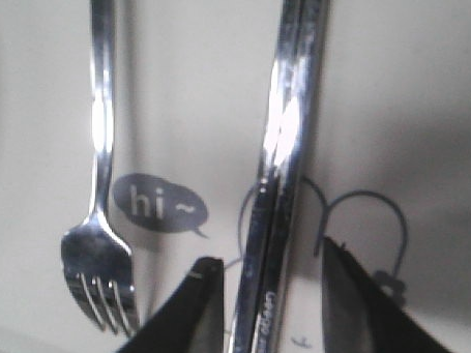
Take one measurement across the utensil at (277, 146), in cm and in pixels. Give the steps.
Real span ≈ 1.2 cm
Opposite edges: (261, 144), (303, 151)
Apparent span = √((303 − 261)² + (151 − 144)²) = 43 px
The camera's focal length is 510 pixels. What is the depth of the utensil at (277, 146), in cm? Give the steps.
Distance = focal length × real span / apparent span = 510 × 1.2 / 43 = 14.2 cm
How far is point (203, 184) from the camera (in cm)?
15.1
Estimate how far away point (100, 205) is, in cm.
14.9
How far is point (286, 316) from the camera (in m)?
0.155
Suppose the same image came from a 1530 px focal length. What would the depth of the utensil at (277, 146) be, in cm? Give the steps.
Distance = focal length × real span / apparent span = 1530 × 1.2 / 43 = 42.7 cm
